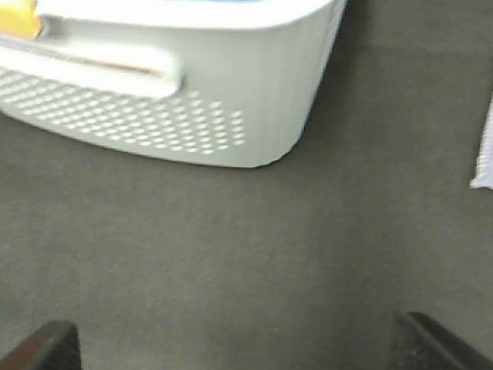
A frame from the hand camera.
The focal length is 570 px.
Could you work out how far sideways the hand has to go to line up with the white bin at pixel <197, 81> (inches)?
left by 0.5in
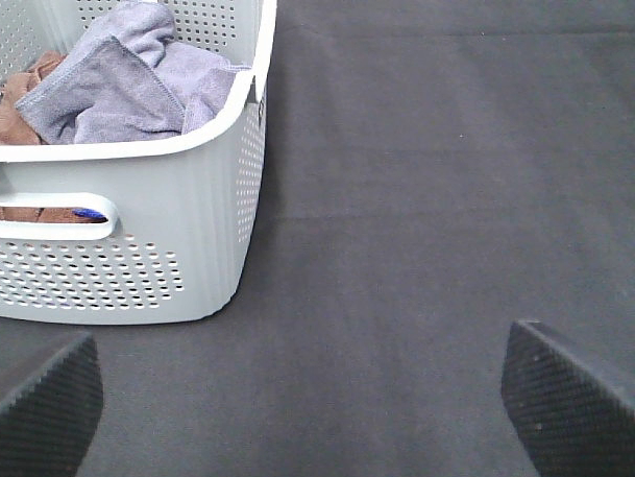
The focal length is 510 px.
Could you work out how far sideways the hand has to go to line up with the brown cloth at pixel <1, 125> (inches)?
left by 9.9in
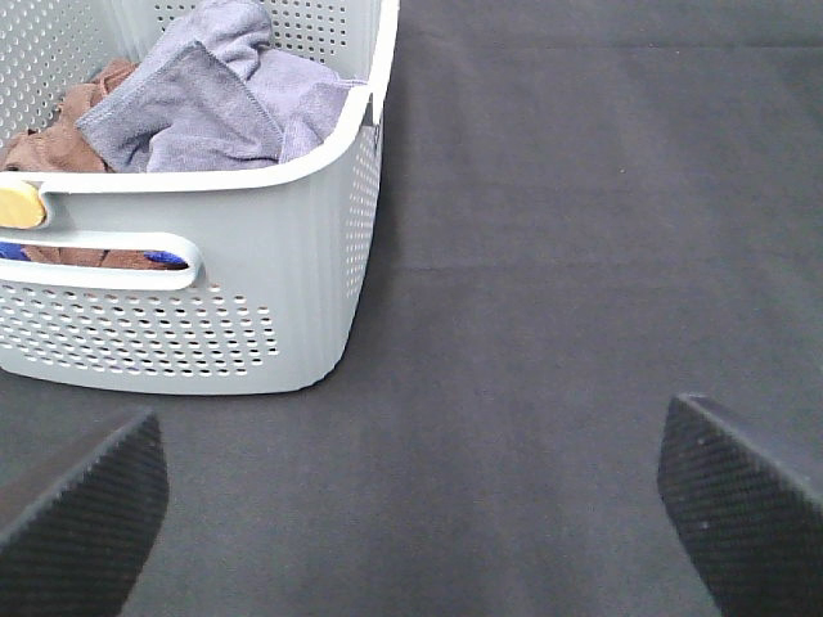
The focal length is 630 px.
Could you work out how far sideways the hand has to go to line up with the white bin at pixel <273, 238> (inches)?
left by 2.3in
